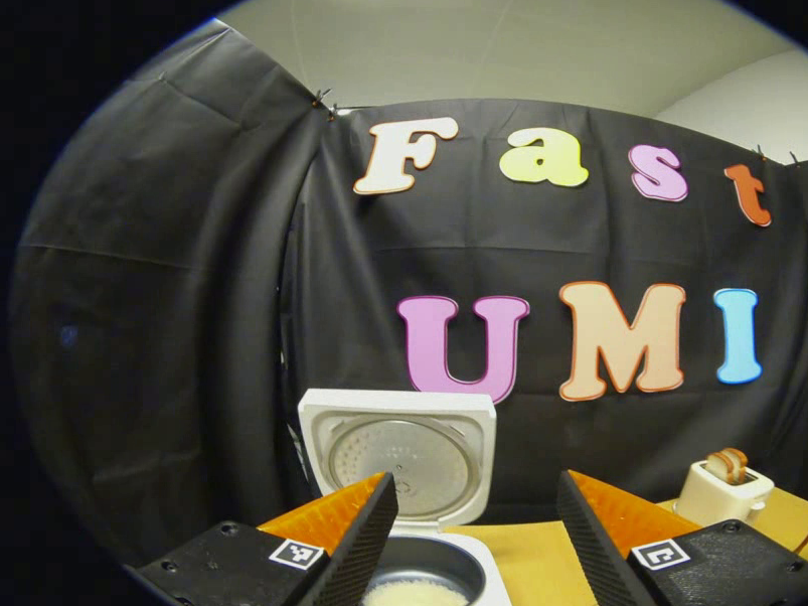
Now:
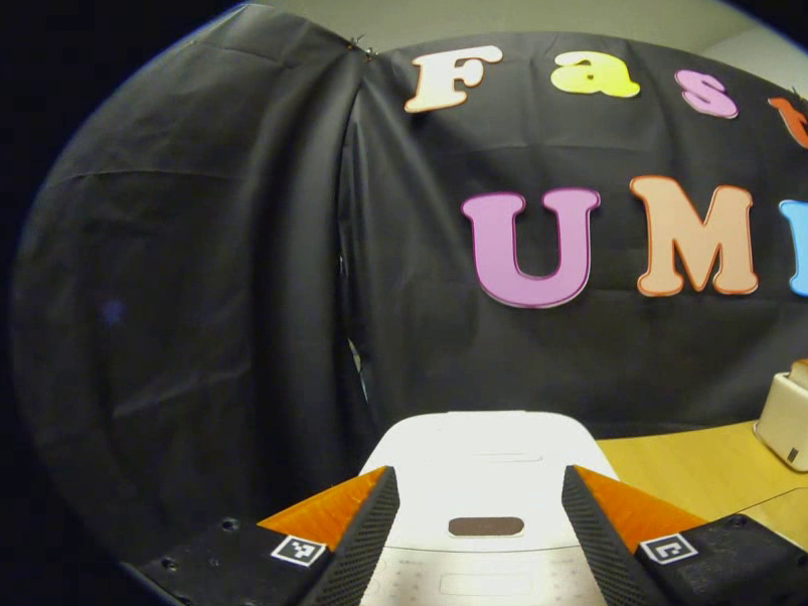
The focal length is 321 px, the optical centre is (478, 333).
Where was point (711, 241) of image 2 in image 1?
[638, 343]
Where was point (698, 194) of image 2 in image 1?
[629, 295]
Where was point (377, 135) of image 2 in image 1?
[324, 219]
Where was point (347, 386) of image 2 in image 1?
[287, 468]
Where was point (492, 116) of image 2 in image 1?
[435, 208]
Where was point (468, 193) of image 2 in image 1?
[404, 294]
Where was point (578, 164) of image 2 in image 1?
[511, 268]
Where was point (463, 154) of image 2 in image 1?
[402, 250]
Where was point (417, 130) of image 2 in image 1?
[362, 215]
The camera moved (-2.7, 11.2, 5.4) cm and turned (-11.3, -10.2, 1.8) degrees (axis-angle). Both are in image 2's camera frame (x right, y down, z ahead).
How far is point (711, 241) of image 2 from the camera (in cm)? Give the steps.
Match in image 1: (638, 343)
Lens distortion: too large to triangulate
Depth ≈ 54.0 cm
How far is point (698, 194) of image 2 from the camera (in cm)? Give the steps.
Match in image 1: (629, 295)
Lens distortion: too large to triangulate
Depth ≈ 52.2 cm
